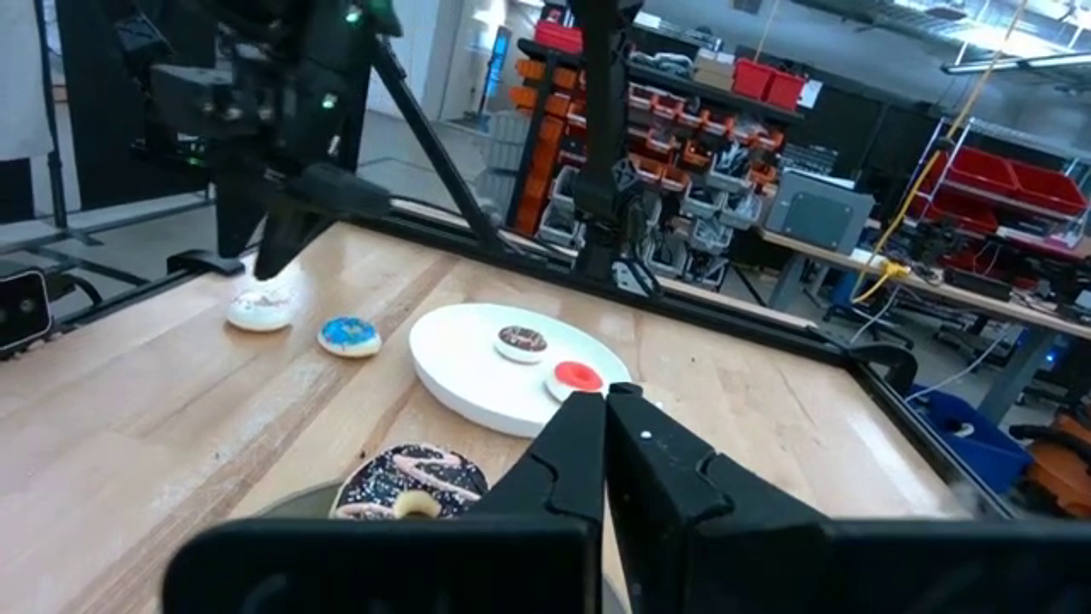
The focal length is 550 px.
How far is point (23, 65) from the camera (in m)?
1.88
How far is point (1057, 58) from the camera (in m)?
3.80
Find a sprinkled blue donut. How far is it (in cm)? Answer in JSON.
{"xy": [346, 331], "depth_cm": 44.9}
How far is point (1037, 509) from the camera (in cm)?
222.4
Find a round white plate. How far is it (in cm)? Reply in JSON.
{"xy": [490, 386], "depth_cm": 43.5}
